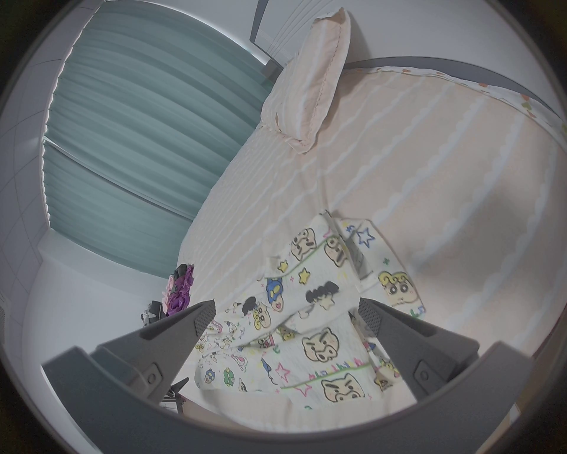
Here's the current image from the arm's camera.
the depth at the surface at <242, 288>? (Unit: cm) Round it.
35 centimeters

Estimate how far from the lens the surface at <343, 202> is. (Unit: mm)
237 millimeters

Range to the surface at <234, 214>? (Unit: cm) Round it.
57 centimeters

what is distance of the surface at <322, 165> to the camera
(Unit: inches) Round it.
12 inches

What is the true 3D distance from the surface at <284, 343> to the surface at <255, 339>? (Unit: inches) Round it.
4 inches

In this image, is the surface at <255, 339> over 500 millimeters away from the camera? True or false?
False

